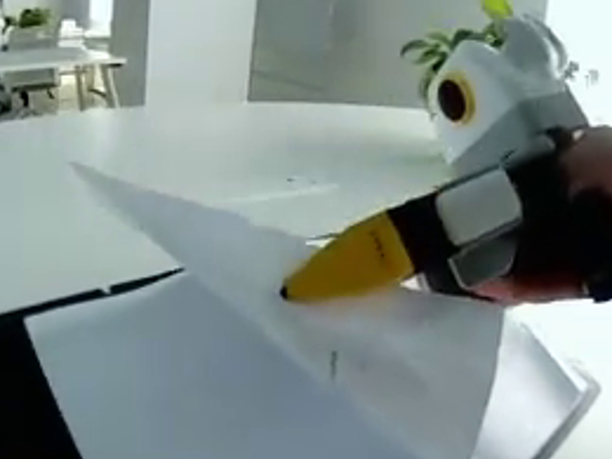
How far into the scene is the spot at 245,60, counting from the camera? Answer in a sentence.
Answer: The spot at 245,60 sits 3.092 meters from the camera.
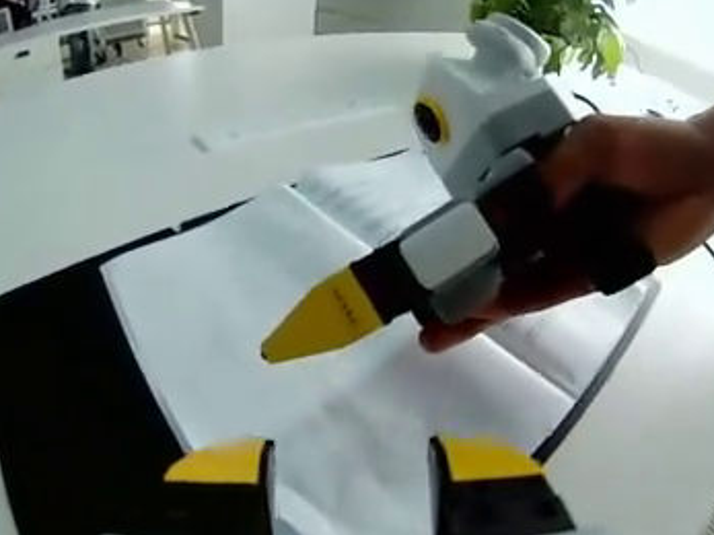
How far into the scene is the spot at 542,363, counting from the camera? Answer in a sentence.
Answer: The spot at 542,363 sits 0.251 meters from the camera.
